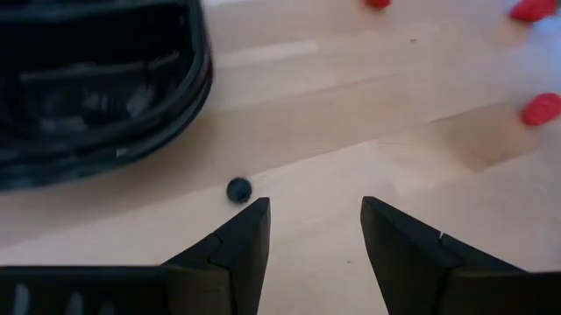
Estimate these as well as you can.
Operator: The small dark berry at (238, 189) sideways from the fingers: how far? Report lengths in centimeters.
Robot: Left by 3.7 cm.
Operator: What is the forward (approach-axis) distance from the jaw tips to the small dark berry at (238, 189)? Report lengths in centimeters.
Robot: About 5.6 cm.
